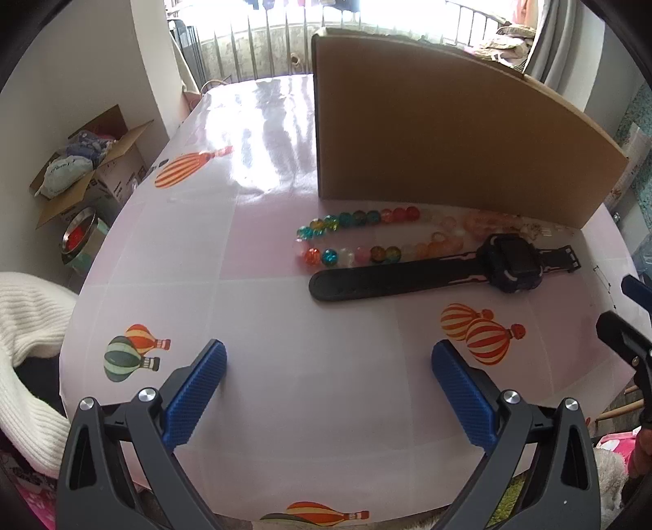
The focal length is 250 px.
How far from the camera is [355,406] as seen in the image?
0.115 m

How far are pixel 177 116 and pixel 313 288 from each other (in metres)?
1.188

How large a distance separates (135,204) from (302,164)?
0.183 meters

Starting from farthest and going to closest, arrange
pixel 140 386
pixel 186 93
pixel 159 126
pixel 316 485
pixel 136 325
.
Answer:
1. pixel 186 93
2. pixel 159 126
3. pixel 136 325
4. pixel 140 386
5. pixel 316 485

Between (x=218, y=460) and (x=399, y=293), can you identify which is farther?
(x=399, y=293)

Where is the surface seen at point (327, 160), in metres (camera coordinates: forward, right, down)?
(0.158, 0.001, -0.078)

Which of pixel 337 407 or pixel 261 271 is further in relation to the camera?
pixel 261 271

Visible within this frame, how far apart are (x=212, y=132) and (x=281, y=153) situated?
5.05 inches

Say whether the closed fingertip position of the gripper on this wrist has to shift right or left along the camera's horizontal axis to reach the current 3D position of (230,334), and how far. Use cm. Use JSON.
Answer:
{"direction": "left", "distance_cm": 5.4}

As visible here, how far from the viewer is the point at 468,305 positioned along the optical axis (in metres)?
0.143

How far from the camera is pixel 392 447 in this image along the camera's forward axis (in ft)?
0.336

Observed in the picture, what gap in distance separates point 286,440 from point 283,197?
0.170 meters

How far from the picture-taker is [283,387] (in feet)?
0.394

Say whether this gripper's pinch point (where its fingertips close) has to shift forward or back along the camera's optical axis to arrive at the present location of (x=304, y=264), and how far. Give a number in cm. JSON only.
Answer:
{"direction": "forward", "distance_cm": 2.9}

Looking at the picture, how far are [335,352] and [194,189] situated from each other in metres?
0.192

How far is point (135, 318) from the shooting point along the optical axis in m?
0.137

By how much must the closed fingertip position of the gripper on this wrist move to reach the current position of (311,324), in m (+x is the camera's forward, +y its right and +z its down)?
(0.008, -0.008, -0.007)

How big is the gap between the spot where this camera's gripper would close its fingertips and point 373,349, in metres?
0.026

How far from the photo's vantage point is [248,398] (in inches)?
4.57

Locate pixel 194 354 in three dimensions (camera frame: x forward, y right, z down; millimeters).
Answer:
(127, -76, 46)

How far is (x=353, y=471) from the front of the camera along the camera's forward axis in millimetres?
96

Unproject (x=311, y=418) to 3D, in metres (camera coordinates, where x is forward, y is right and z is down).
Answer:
(0.112, -0.007, 0.072)

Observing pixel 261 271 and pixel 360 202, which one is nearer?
pixel 261 271

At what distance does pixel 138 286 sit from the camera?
0.491 feet

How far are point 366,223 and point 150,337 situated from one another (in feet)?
0.552

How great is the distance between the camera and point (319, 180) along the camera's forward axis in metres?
0.177

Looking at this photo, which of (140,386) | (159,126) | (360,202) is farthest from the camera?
(159,126)
